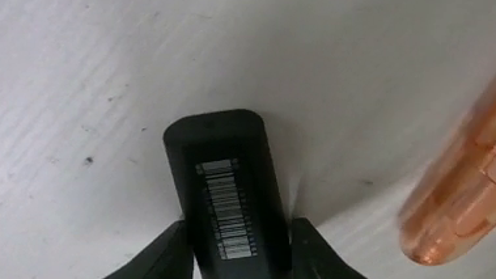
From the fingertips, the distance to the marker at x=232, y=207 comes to 2.1cm.
